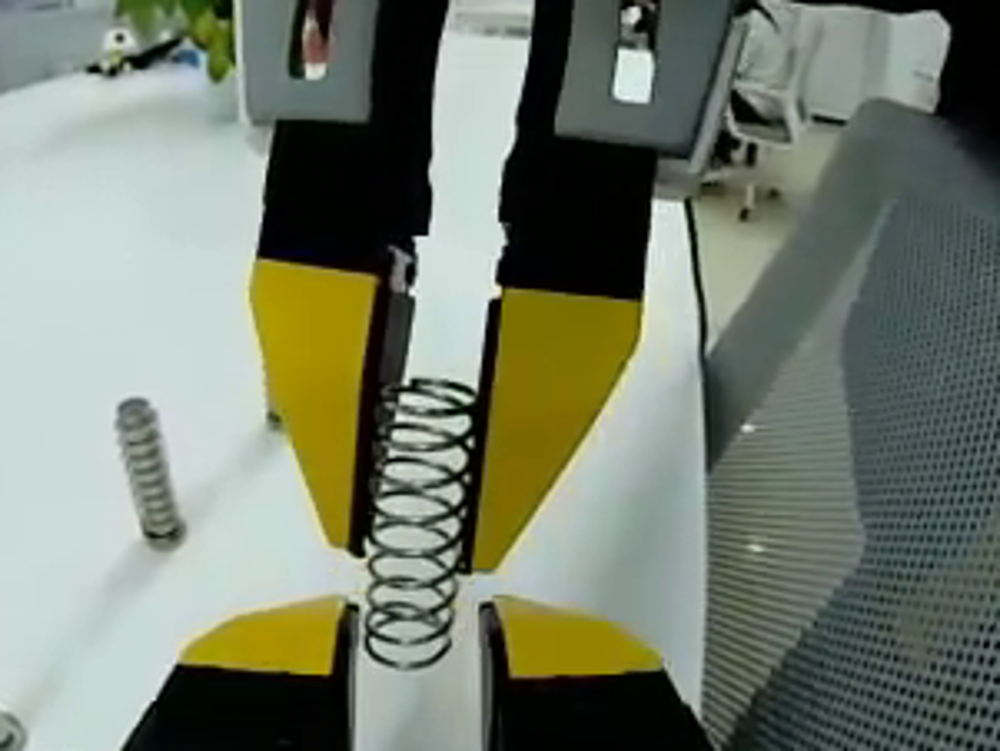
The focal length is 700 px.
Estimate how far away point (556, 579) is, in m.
0.221
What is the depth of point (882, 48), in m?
3.518
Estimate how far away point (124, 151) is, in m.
0.720
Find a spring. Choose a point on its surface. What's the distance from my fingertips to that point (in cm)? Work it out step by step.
Where the fingertips would meet: pixel (454, 604), depth ~ 11.6 cm
Spring: pixel (430, 549), depth ~ 10.5 cm
Forward = object depth - fingertip depth = 10.5 - 11.6 = -1.1 cm
Right of the fingertips ~ -0.4 cm
Down from the fingertips ~ -1.5 cm
Straight-line distance = sqrt(forward**2 + right**2 + down**2) = sqrt((-1.1)**2 + (-0.4)**2 + (-1.5)**2) = 1.9 cm
